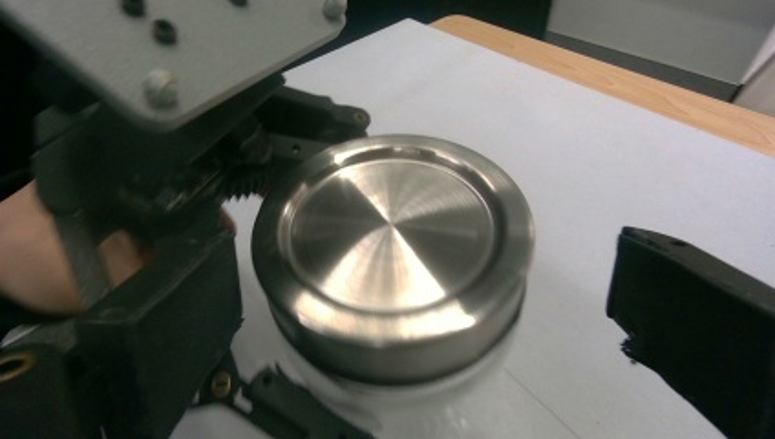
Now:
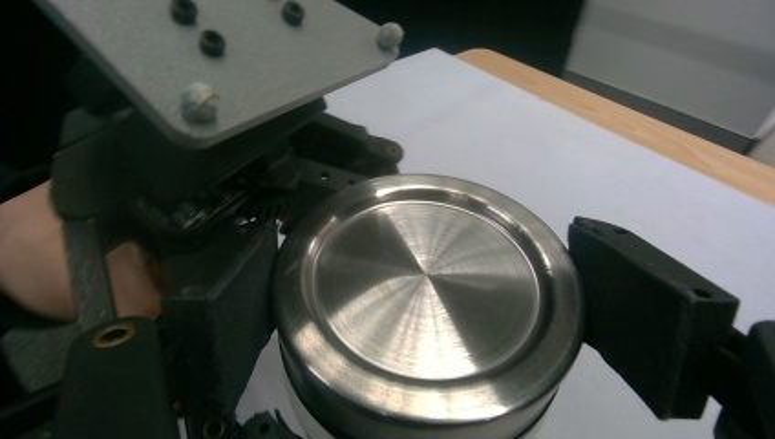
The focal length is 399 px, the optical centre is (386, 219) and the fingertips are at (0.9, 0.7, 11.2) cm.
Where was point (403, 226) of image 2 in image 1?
[368, 184]
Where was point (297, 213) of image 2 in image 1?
[271, 185]
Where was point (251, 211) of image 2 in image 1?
[230, 188]
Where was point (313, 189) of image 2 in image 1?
[285, 162]
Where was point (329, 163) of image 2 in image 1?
[300, 136]
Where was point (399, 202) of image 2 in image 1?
[363, 163]
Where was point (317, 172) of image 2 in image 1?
[288, 146]
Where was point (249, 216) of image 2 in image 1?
[229, 194]
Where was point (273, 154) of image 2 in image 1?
[243, 132]
